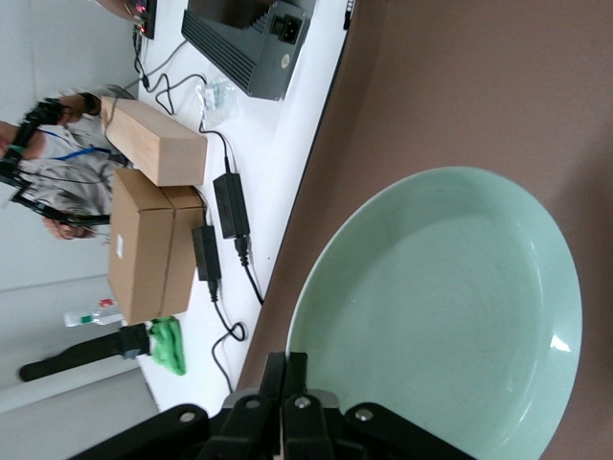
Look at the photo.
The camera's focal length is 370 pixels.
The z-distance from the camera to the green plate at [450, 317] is 197 millimetres.
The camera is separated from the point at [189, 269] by 788 millimetres.
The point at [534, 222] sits 182 millimetres from the camera.
